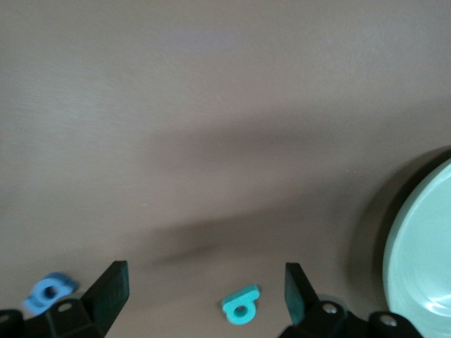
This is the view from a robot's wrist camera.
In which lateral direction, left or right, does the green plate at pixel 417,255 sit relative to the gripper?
Right.
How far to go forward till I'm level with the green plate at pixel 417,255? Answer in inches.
About 2.3 in.
